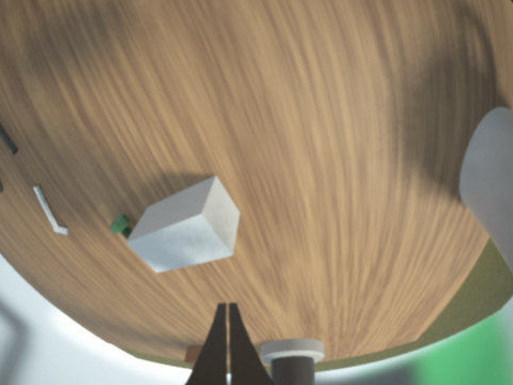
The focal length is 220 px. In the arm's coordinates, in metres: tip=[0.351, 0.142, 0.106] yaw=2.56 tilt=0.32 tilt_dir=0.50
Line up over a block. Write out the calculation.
Block: pixel (187, 227)
Going straight down, the gripper lands at: (238, 237)
Error right in the image ≈ -0.019 m
Error up in the image ≈ 0.034 m
Image right, in the arm's axes = (cos(yaw), sin(yaw)) = (cos(2.56), sin(2.56)) = (-0.836, 0.549)
Image up, in the arm's axes = (-sin(yaw), cos(yaw)) = (-0.549, -0.836)
Move = error right × image right + error up × image up = -0.019 × (-0.836, 0.549) + 0.034 × (-0.549, -0.836) = (-0.003, -0.039) m
Goal = tip + move = (0.351, 0.142) + (-0.003, -0.039) = (0.348, 0.103) m
Distance to move = √((-0.003)² + (-0.039)²) = 0.039 m
Lined up to begin with (within 0.02 m)? 0.039 ≥ 0.02, so no
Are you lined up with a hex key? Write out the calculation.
Hex key: pixel (50, 211)
Going straight down, the gripper lands at: (238, 237)
Error right in the image ≈ -0.164 m
Error up in the image ≈ 0.004 m
Image right, in the arm's axes = (cos(yaw), sin(yaw)) = (cos(2.56), sin(2.56)) = (-0.836, 0.549)
Image up, in the arm's axes = (-sin(yaw), cos(yaw)) = (-0.549, -0.836)
Move = error right × image right + error up × image up = -0.164 × (-0.836, 0.549) + 0.004 × (-0.549, -0.836) = (0.135, -0.093) m
Goal = tip + move = (0.351, 0.142) + (0.135, -0.093) = (0.486, 0.049) m
Distance to move = √(0.135² + (-0.093)²) = 0.164 m
Lined up (within 0.02 m)? 0.164 ≥ 0.02, so no
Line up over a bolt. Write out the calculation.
Bolt: pixel (121, 225)
Going straight down, the gripper lands at: (238, 237)
Error right in the image ≈ -0.075 m
Error up in the image ≈ 0.008 m
Image right, in the arm's axes = (cos(yaw), sin(yaw)) = (cos(2.56), sin(2.56)) = (-0.836, 0.549)
Image up, in the arm's axes = (-sin(yaw), cos(yaw)) = (-0.549, -0.836)
Move = error right × image right + error up × image up = -0.075 × (-0.836, 0.549) + 0.008 × (-0.549, -0.836) = (0.058, -0.048) m
Goal = tip + move = (0.351, 0.142) + (0.058, -0.048) = (0.409, 0.094) m
Distance to move = √(0.058² + (-0.048)²) = 0.075 m
Lined up to begin with (within 0.02 m)? 0.075 ≥ 0.02, so no
